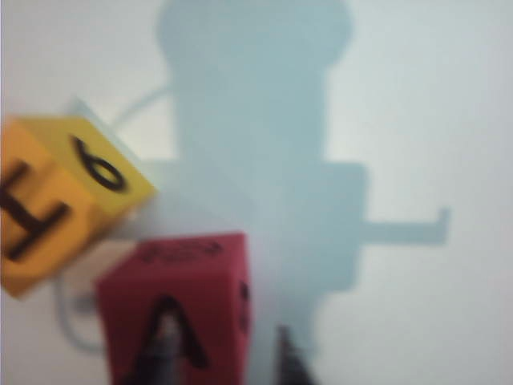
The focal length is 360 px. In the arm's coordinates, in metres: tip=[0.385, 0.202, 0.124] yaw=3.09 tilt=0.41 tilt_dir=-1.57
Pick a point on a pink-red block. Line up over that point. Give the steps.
Pink-red block: at (177, 297)
Where the gripper would land: (240, 278)
Error right in the picture: about -0.022 m
Error up in the picture: about -0.005 m
Picture right, in the arm's axes = (cos(yaw), sin(yaw)) = (cos(3.09), sin(3.09)) = (-0.999, 0.052)
Picture up, in the arm's axes = (-sin(yaw), cos(yaw)) = (-0.052, -0.999)
Move = error right * picture right + error up * picture up = -0.022 * (-0.999, 0.052) + (-0.005) * (-0.052, -0.999) = (0.022, 0.004) m
New position = tip + move = (0.385, 0.202) + (0.022, 0.004) = (0.407, 0.206) m
Distance to move = sqrt(0.022^2 + 0.004^2) = 0.022 m
Lined up before the move (within 0.02 m)? 0.022 >= 0.02, so no
